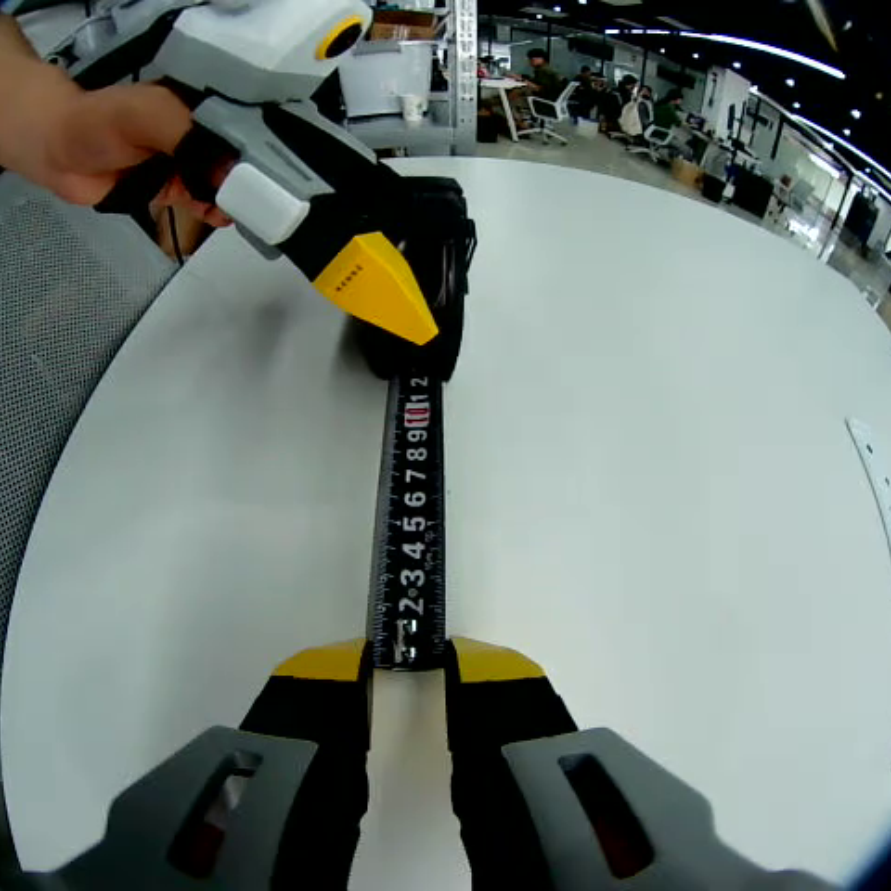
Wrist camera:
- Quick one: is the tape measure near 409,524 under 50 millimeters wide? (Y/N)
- Y
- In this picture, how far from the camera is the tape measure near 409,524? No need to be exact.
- The tape measure near 409,524 is at a depth of 129 millimeters.
